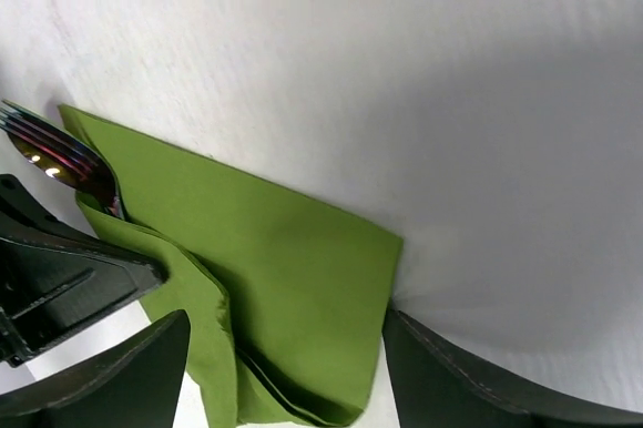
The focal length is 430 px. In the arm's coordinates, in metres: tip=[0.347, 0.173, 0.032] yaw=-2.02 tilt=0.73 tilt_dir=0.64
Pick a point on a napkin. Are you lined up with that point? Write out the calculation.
Napkin: at (266, 255)
Where the gripper would land if lowered straight down: (326, 283)
Gap right in the picture: about -0.030 m
Gap up in the picture: about 0.001 m
Picture right, in the arm's axes = (cos(yaw), sin(yaw)) = (cos(-2.02), sin(-2.02)) = (-0.434, -0.901)
Picture up, in the arm's axes = (-sin(yaw), cos(yaw)) = (0.901, -0.434)
Move = gap right * picture right + gap up * picture up = -0.030 * (-0.434, -0.901) + 0.001 * (0.901, -0.434) = (0.014, 0.027) m
Target = tip + move = (0.347, 0.173) + (0.014, 0.027) = (0.361, 0.200) m
Distance to move = sqrt(0.014^2 + 0.027^2) = 0.030 m
Lined up (within 0.02 m)? 0.030 >= 0.02, so no
